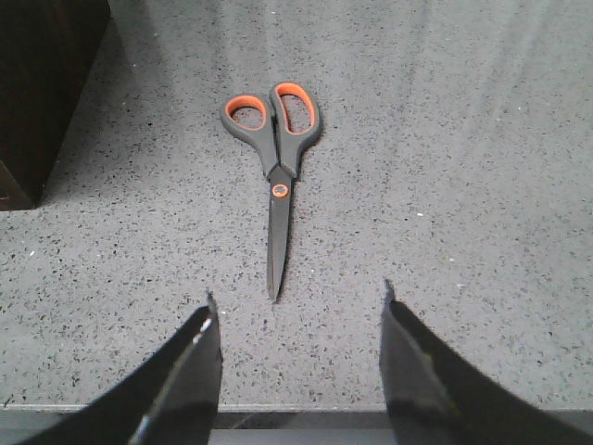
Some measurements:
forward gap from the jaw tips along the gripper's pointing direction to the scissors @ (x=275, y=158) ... 222 mm
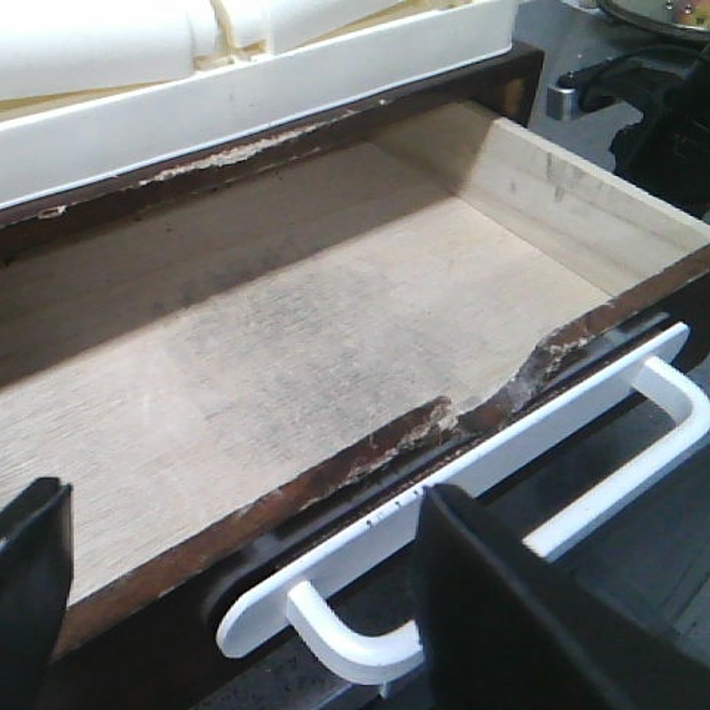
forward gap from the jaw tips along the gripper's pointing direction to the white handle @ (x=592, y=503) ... 89 mm
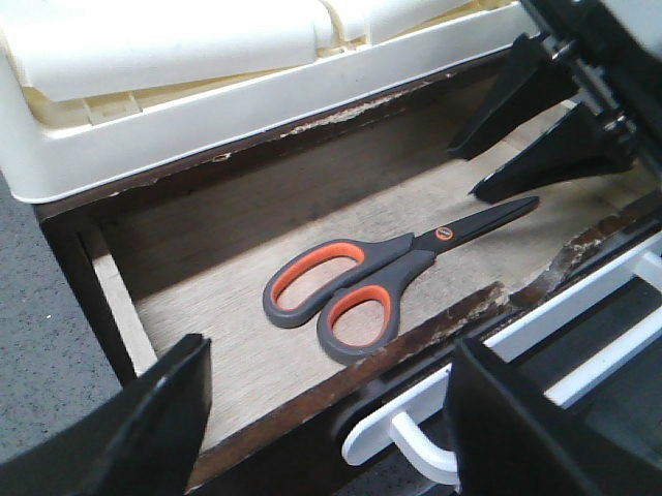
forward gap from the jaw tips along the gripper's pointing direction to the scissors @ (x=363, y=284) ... 165 mm
